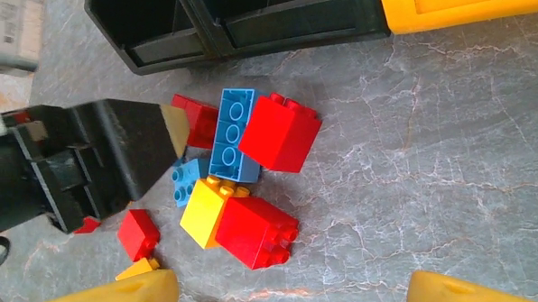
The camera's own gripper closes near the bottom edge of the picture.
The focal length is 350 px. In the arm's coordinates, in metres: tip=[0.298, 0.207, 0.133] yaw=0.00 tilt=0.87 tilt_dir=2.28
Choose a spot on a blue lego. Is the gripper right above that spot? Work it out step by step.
Blue lego: at (229, 163)
Going straight down, the gripper lands at: (428, 251)
Offset right in the picture ~ -0.126 m
Offset up in the picture ~ 0.055 m
Picture right, in the arm's axes = (cos(yaw), sin(yaw)) = (cos(0.00), sin(0.00)) = (1.000, 0.000)
Picture up, in the arm's axes = (-sin(yaw), cos(yaw)) = (0.000, 1.000)
Move = offset right * picture right + offset up * picture up = -0.126 * (1.000, 0.000) + 0.055 * (0.000, 1.000) = (-0.126, 0.055) m
New position = tip + move = (0.298, 0.207) + (-0.126, 0.055) = (0.172, 0.262) m
Length of the move = sqrt((-0.126)**2 + 0.055**2) = 0.137 m
Lined up (within 0.02 m)? 0.137 >= 0.02, so no
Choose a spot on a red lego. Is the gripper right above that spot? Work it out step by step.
Red lego: at (257, 233)
Going straight down, the gripper lands at: (428, 251)
Offset right in the picture ~ -0.090 m
Offset up in the picture ~ 0.008 m
Picture right, in the arm's axes = (cos(yaw), sin(yaw)) = (cos(0.00), sin(0.00)) = (1.000, 0.000)
Picture up, in the arm's axes = (-sin(yaw), cos(yaw)) = (0.000, 1.000)
Move = offset right * picture right + offset up * picture up = -0.090 * (1.000, 0.000) + 0.008 * (0.000, 1.000) = (-0.090, 0.008) m
New position = tip + move = (0.298, 0.207) + (-0.090, 0.008) = (0.208, 0.215) m
Length of the move = sqrt((-0.090)**2 + 0.008**2) = 0.090 m
Lined up (within 0.02 m)? 0.090 >= 0.02, so no
